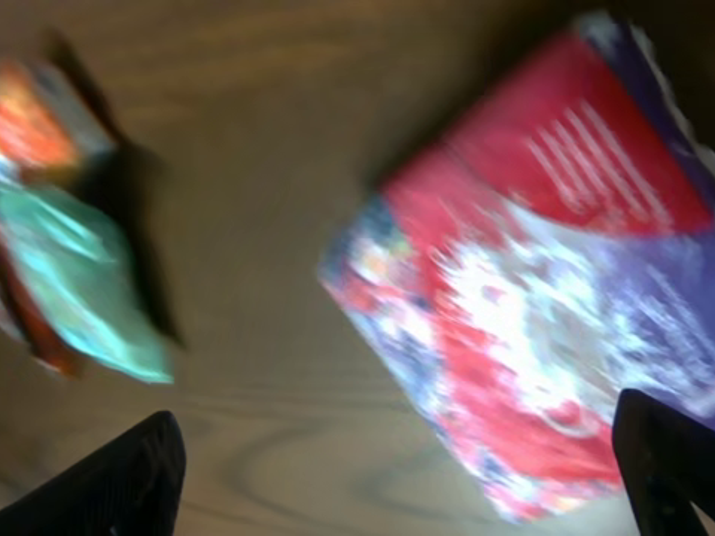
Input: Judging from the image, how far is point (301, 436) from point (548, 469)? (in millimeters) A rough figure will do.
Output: 153 millimeters.
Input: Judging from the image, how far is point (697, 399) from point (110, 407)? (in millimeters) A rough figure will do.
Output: 347 millimeters.
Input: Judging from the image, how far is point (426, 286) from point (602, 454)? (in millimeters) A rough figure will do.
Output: 82 millimeters.
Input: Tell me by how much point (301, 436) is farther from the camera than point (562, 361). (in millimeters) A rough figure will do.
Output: 128 millimeters.
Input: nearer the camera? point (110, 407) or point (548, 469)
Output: Point (548, 469).
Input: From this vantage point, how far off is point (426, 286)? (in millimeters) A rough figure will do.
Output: 162 millimeters.
